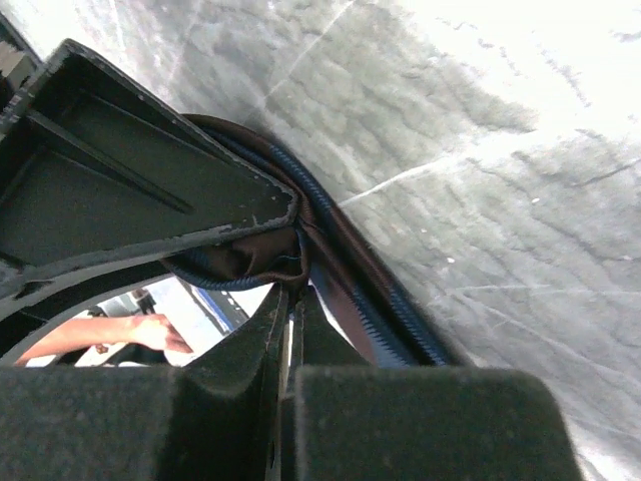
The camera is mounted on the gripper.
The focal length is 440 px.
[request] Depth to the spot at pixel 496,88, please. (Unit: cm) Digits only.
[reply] 7.8
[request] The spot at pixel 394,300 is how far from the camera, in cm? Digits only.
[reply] 14.0
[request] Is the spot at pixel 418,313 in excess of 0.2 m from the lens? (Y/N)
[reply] N.
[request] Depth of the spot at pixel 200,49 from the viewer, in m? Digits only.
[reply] 0.149
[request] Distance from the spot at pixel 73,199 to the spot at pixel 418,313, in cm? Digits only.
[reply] 10.7
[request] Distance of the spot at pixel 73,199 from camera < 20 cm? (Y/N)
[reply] Y.
